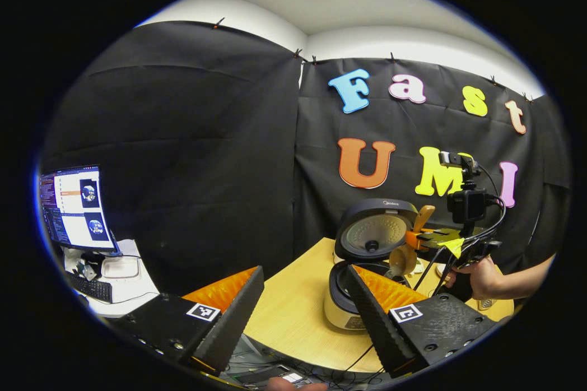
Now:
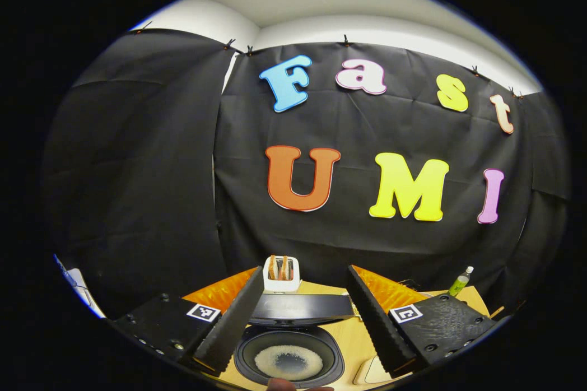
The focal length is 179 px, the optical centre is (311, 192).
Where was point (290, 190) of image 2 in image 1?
[357, 172]
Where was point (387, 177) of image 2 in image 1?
[428, 165]
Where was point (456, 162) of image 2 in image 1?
[479, 155]
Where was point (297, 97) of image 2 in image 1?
[360, 103]
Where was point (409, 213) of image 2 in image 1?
[444, 193]
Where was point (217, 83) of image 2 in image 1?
[294, 86]
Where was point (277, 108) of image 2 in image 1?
[346, 110]
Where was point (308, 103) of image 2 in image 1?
[369, 108]
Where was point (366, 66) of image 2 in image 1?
[410, 81]
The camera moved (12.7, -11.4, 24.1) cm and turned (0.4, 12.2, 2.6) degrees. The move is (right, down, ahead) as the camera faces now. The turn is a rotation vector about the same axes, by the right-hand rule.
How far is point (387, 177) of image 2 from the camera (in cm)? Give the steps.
Same point in image 1: (428, 165)
Lens distortion: too large to triangulate
Depth ~ 65.2 cm
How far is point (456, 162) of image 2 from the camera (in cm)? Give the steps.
Same point in image 1: (479, 155)
Lens distortion: too large to triangulate
Depth ~ 56.3 cm
